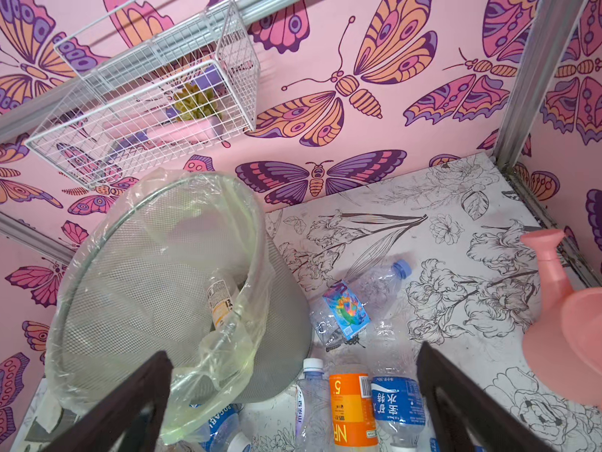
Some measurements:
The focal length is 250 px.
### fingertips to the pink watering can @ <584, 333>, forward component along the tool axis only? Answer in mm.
125

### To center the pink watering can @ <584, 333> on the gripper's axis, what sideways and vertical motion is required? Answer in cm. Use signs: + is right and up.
29.6, -12.4

